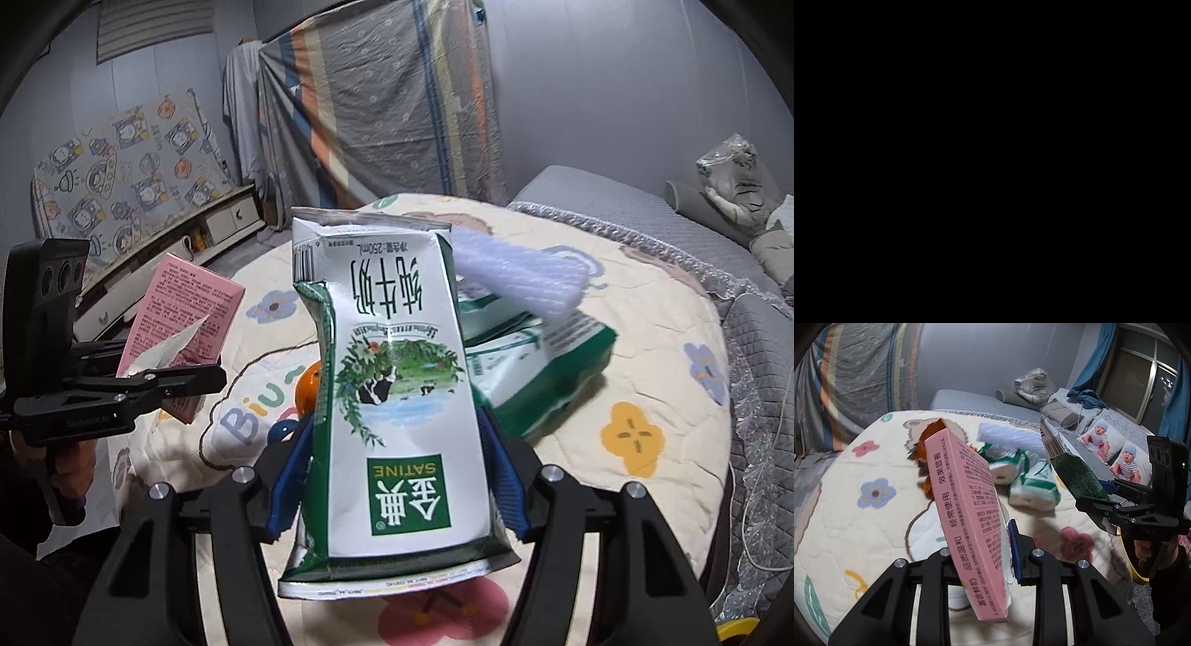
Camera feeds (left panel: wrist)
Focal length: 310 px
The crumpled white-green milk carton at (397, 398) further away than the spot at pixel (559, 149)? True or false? false
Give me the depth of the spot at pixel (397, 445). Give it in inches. 4
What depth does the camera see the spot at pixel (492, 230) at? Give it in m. 0.47
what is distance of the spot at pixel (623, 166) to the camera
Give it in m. 1.19
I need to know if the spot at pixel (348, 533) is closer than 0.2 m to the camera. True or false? true
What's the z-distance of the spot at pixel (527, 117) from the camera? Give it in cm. 135
